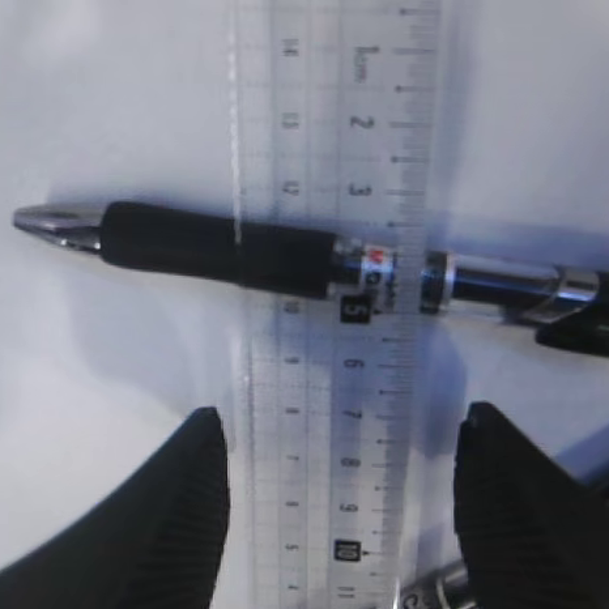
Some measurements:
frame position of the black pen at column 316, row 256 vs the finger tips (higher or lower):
Higher.
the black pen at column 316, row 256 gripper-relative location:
Left 0.3 cm, up 3.4 cm and forward 0.0 cm.
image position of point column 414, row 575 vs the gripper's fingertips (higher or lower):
Lower.
